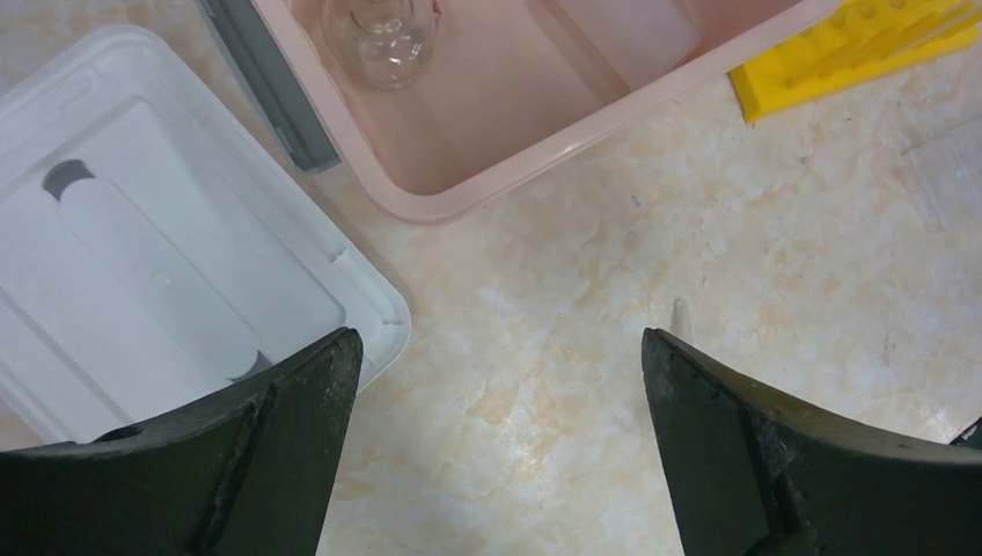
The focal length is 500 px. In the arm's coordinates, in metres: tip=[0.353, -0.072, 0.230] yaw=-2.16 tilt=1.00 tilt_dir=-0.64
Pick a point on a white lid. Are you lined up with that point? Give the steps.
White lid: at (182, 271)
Going straight down, the gripper lands at: (473, 341)
Offset right in the picture ≈ -0.199 m
Offset up in the picture ≈ 0.046 m
Picture right, in the arm's axes = (cos(yaw), sin(yaw)) = (cos(-2.16), sin(-2.16)) = (-0.556, -0.831)
Picture up, in the arm's axes = (-sin(yaw), cos(yaw)) = (0.831, -0.556)
Move = offset right × picture right + offset up × picture up = -0.199 × (-0.556, -0.831) + 0.046 × (0.831, -0.556) = (0.149, 0.140) m
New position = tip + move = (0.353, -0.072) + (0.149, 0.140) = (0.502, 0.068) m
Length of the move = √(0.149² + 0.140²) = 0.204 m
Lined up (within 0.02 m)? 0.204 ≥ 0.02, so no
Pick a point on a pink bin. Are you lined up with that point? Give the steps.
Pink bin: at (520, 97)
Going straight down, the gripper lands at: (473, 341)
Offset right in the picture ≈ 0.033 m
Offset up in the picture ≈ 0.184 m
Picture right, in the arm's axes = (cos(yaw), sin(yaw)) = (cos(-2.16), sin(-2.16)) = (-0.556, -0.831)
Picture up, in the arm's axes = (-sin(yaw), cos(yaw)) = (0.831, -0.556)
Move = offset right × picture right + offset up × picture up = 0.033 × (-0.556, -0.831) + 0.184 × (0.831, -0.556) = (0.135, -0.130) m
New position = tip + move = (0.353, -0.072) + (0.135, -0.130) = (0.488, -0.202) m
Length of the move = √(0.135² + (-0.130)²) = 0.187 m
Lined up (within 0.02 m)? 0.187 ≥ 0.02, so no
